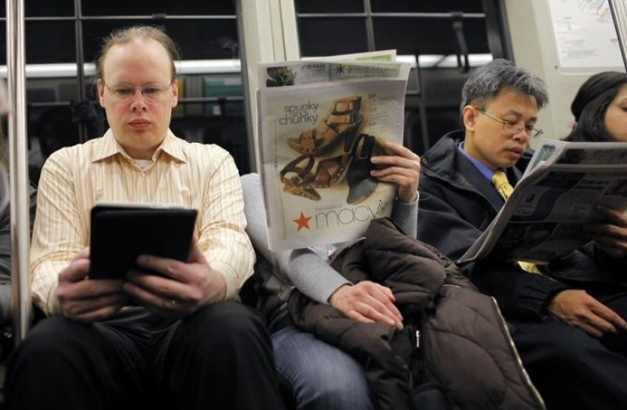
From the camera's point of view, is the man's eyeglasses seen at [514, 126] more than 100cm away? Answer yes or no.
Yes
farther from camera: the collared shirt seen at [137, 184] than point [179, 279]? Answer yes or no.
Yes
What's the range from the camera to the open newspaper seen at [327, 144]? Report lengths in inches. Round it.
70in
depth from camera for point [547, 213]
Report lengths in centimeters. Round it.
186cm
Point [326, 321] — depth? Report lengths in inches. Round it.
69in
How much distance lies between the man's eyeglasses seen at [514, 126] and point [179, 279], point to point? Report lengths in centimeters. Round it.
109cm
